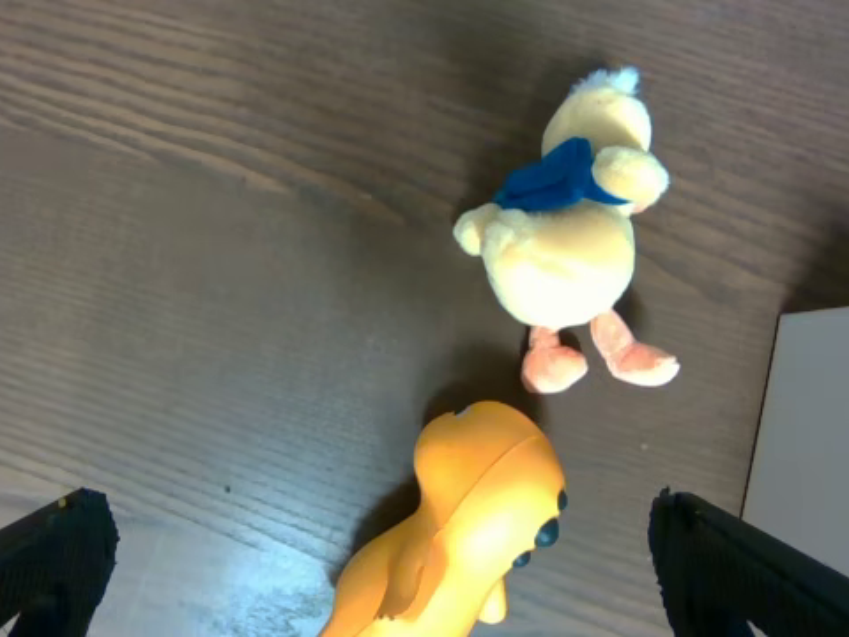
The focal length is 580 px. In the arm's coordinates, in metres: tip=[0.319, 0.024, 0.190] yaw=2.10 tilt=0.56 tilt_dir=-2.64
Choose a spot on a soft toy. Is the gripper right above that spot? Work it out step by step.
Soft toy: at (550, 237)
Where the gripper would land: (367, 426)
Gap right in the image: about 0.077 m
Gap up in the image: about 0.084 m
Image right, in the arm's axes = (cos(yaw), sin(yaw)) = (cos(2.10), sin(2.10)) = (-0.505, 0.863)
Image up, in the arm's axes = (-sin(yaw), cos(yaw)) = (-0.863, -0.505)
Move = gap right * image right + gap up * image up = 0.077 * (-0.505, 0.863) + 0.084 * (-0.863, -0.505) = (-0.111, 0.024) m
Goal = tip + move = (0.319, 0.024) + (-0.111, 0.024) = (0.208, 0.048) m
Distance to move = sqrt((-0.111)^2 + 0.024^2) = 0.114 m
Lined up (within 0.02 m)? 0.114 >= 0.02, so no
